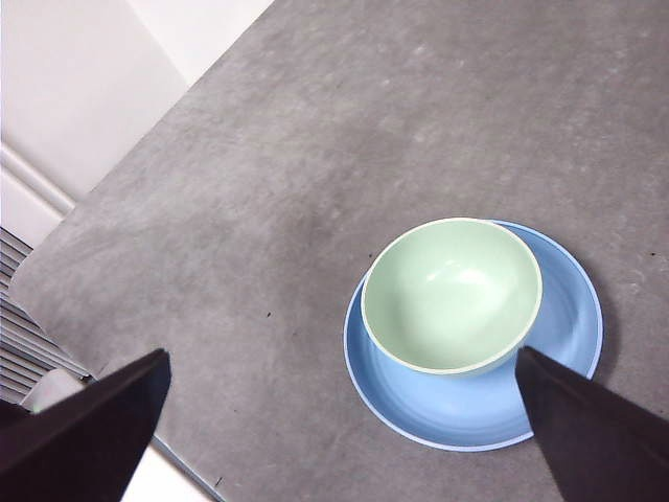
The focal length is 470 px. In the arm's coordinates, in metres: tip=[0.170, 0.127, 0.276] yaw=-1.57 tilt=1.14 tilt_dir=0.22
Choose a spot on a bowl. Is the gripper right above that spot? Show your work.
Bowl: at (453, 296)
Spot straight below the gripper: below the image
Error right in the image: about -0.006 m
Error up in the image: about 0.183 m
Image right, in the arm's axes = (cos(yaw), sin(yaw)) = (cos(-1.57), sin(-1.57)) = (0.001, -1.000)
Image up, in the arm's axes = (-sin(yaw), cos(yaw)) = (1.000, 0.001)
Move = error right * image right + error up * image up = -0.006 * (0.001, -1.000) + 0.183 * (1.000, 0.001) = (0.183, 0.006) m
New position = tip + move = (0.170, 0.127) + (0.183, 0.006) = (0.353, 0.133) m
Length of the move = sqrt(0.183^2 + 0.006^2) = 0.183 m
Lined up (within 0.02 m)? 0.183 >= 0.02, so no
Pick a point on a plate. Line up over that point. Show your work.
Plate: at (564, 329)
Spot straight below the gripper: below the image
Error right in the image: about 0.071 m
Error up in the image: about 0.136 m
Image right, in the arm's axes = (cos(yaw), sin(yaw)) = (cos(-1.57), sin(-1.57)) = (0.001, -1.000)
Image up, in the arm's axes = (-sin(yaw), cos(yaw)) = (1.000, 0.001)
Move = error right * image right + error up * image up = 0.071 * (0.001, -1.000) + 0.136 * (1.000, 0.001) = (0.136, -0.071) m
New position = tip + move = (0.170, 0.127) + (0.136, -0.071) = (0.306, 0.056) m
Length of the move = sqrt(0.136^2 + (-0.071)^2) = 0.153 m
Lined up already (within 0.02 m)? 0.153 >= 0.02, so no
